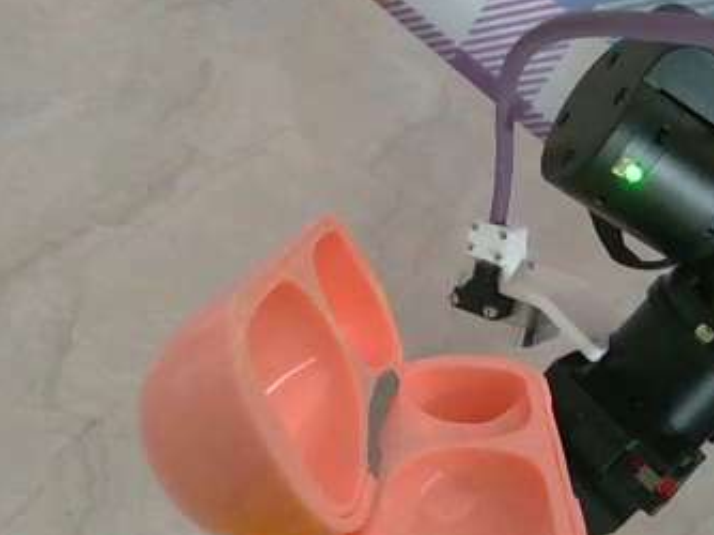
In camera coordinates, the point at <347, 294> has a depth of 0.102 m.
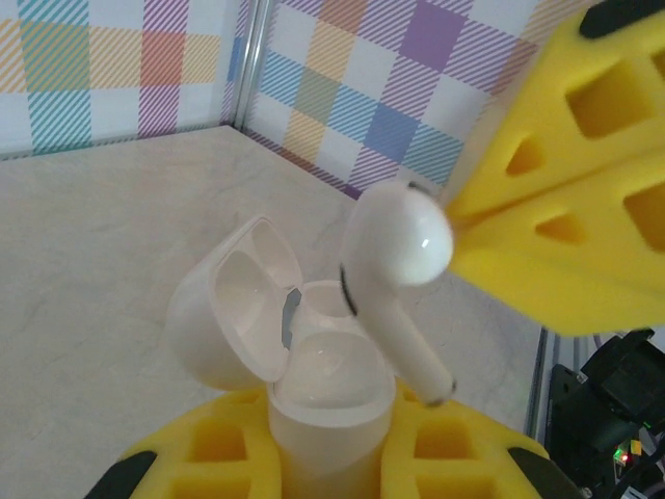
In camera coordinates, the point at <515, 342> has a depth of 0.569 m.
